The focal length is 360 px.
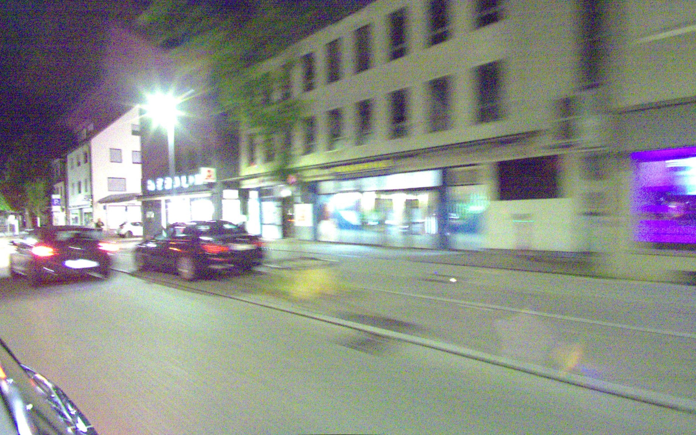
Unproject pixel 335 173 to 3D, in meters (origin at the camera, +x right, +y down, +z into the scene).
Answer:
(-0.30, -1.66, 14.39)

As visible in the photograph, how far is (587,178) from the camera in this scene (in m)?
9.93

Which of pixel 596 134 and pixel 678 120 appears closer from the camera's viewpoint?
pixel 678 120

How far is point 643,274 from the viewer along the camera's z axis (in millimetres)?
6886

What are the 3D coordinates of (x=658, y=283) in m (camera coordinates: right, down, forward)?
(5.79, 1.19, 6.64)

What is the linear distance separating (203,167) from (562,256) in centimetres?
1943

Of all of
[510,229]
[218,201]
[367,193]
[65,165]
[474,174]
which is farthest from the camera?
[65,165]

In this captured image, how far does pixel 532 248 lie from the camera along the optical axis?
10742mm

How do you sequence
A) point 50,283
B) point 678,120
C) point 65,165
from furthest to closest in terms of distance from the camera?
1. point 65,165
2. point 50,283
3. point 678,120

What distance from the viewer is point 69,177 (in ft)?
144

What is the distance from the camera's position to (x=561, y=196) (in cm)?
1020

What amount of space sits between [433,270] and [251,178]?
481 inches

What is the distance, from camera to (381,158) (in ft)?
42.1

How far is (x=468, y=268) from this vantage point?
9.20 meters

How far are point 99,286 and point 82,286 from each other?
534 millimetres

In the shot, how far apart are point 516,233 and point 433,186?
336cm

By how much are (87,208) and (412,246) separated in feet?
120

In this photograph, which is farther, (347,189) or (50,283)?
(347,189)

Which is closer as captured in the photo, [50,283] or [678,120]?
[678,120]

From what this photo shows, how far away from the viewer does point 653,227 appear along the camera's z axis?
22.7 ft

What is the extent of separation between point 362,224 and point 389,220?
1239 mm

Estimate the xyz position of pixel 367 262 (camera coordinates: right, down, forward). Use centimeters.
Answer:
(77, 137, 1100)

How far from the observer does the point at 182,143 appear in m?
23.5
